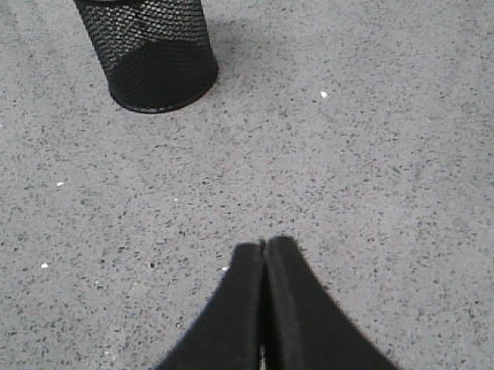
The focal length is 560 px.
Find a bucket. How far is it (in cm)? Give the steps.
Position in the image: (139, 17)
Edge pixels: (86, 30), (202, 9)
Size in pixels = √((202 - 86)² + (30 - 9)²) = 118 px
Real size ≈ 7.4 cm
Distance from the camera = focal length × real size / size in pixels = 560 × 7.4 / 118 = 35.1 cm
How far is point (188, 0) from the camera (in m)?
0.35
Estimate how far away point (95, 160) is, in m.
0.37
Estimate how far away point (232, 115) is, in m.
0.38
